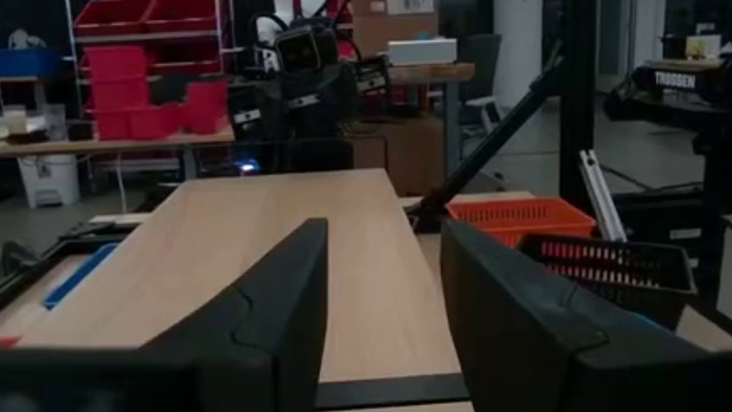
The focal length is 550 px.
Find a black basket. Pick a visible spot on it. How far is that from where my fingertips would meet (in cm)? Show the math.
Where the fingertips would meet: at (394, 248), depth ~ 11.0 cm
Black basket: at (633, 273), depth ~ 56.7 cm
Forward = object depth - fingertip depth = 56.7 - 11.0 = 45.7 cm
Right of the fingertips ~ 29.4 cm
Down from the fingertips ~ 10.7 cm
Straight-line distance = sqrt(forward**2 + right**2 + down**2) = sqrt(45.7**2 + 29.4**2 + 10.7**2) = 55.4 cm
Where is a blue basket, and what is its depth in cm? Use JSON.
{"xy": [24, 63], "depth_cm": 423.1}
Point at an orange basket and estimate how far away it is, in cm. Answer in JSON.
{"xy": [510, 221], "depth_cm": 70.7}
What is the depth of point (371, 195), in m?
0.443
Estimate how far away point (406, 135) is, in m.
2.689
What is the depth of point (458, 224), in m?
0.103
